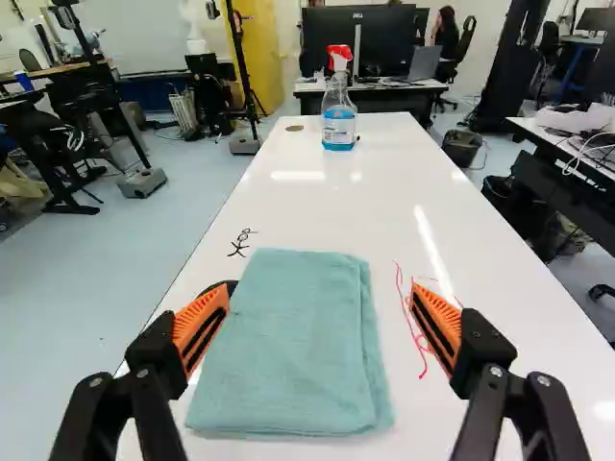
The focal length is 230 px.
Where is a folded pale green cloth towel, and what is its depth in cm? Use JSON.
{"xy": [297, 345], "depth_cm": 26.8}
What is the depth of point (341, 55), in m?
0.598
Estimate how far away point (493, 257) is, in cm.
35.7
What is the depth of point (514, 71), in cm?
254.2
